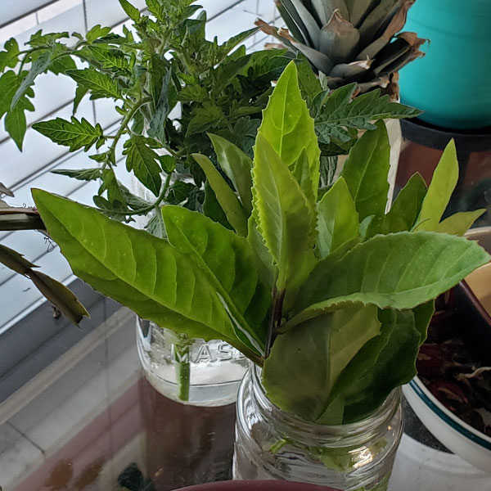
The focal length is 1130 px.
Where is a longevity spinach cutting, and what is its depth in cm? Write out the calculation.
Location: (291, 263)
Edge pixels: (52, 236), (488, 259)
Size in pixels = √((488 − 52)² + (259 − 236)²) = 437 px
True size ≈ 20.4 cm
Depth = focal length × true size ÷ size in pixels = 1130 × 20.4 ÷ 437 = 52.8 cm
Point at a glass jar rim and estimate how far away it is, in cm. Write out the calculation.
Location: (324, 430)
Edge pixels: (259, 409), (385, 427)
Size in pixels = √((385 − 259)² + (427 − 409)²) = 127 px
True size ≈ 6.6 cm
Depth = focal length × true size ÷ size in pixels = 1130 × 6.6 ÷ 127 = 58.7 cm
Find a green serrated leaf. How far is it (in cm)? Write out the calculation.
Location: (136, 269)
Edge pixels: (33, 194), (245, 349)
Size in pixels = √((245 − 33)² + (349 − 194)²) = 263 px
True size ≈ 11.5 cm
Depth = focal length × true size ÷ size in pixels = 1130 × 11.5 ÷ 263 = 49.4 cm
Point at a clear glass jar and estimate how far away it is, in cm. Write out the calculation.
Location: (313, 443)
Edge pixels: (236, 432), (394, 455)
Size in pixels = √((394 − 236)² + (455 − 432)²) = 160 px
True size ≈ 8.5 cm
Depth = focal length × true size ÷ size in pixels = 1130 × 8.5 ÷ 160 = 60.0 cm
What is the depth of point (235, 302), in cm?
54.5
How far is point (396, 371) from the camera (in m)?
0.568
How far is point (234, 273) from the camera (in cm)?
53.6
